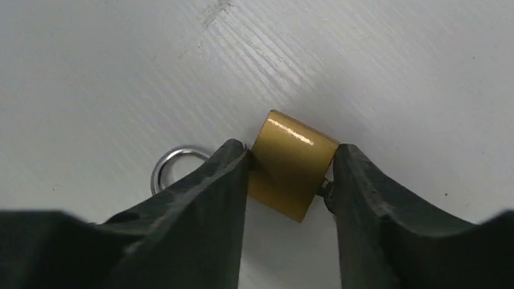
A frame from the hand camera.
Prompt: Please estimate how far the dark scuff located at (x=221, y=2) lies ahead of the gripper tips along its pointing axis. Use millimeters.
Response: ~55 mm

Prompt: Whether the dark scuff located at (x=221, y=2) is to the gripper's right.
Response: no

